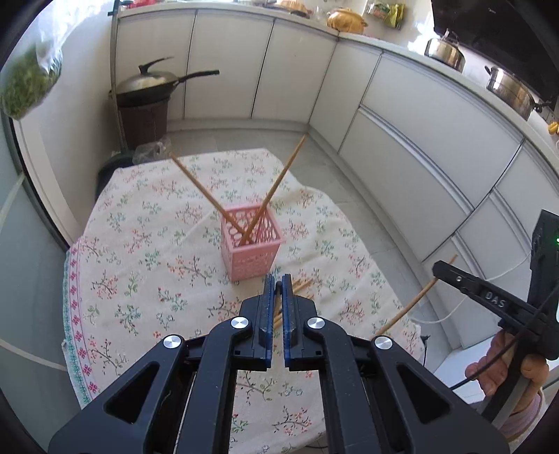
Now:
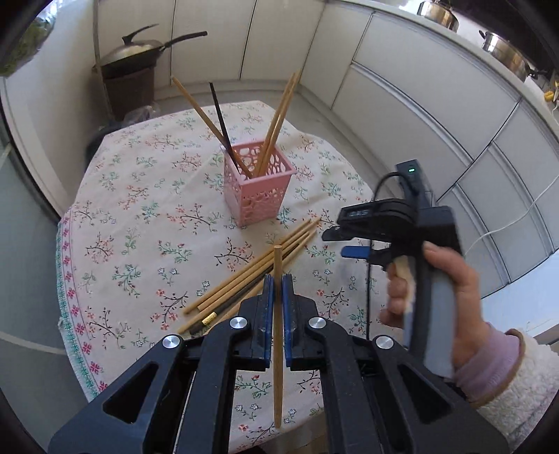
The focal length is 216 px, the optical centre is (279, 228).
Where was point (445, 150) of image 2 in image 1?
[446, 198]
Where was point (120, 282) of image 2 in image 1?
[121, 320]
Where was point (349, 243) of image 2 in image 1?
[336, 302]
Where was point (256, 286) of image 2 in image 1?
hidden
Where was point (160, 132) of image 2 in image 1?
[166, 178]
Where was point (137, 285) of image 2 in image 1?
[137, 325]
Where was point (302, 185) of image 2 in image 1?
[295, 244]
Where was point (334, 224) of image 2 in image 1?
[323, 283]
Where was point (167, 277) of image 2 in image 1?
[164, 322]
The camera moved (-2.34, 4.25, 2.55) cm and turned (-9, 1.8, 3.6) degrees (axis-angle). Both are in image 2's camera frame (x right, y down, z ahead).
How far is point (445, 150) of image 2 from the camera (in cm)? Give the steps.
Match in image 1: (446, 198)
Lens distortion: too large to triangulate
Estimated depth ≈ 56.0 cm
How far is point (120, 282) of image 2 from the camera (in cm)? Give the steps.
Match in image 1: (121, 320)
Lens distortion: too large to triangulate
Estimated depth ≈ 22.8 cm
